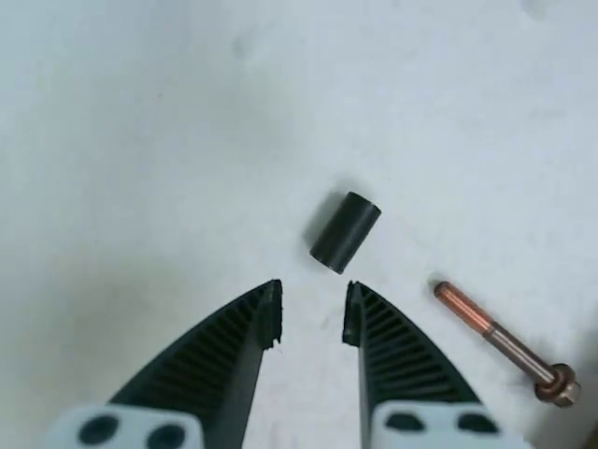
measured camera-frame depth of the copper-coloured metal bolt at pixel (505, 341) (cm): 19.0
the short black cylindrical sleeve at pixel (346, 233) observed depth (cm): 18.7
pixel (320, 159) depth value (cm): 19.8
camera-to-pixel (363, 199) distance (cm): 18.9
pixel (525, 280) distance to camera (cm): 20.1
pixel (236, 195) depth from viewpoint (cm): 19.7
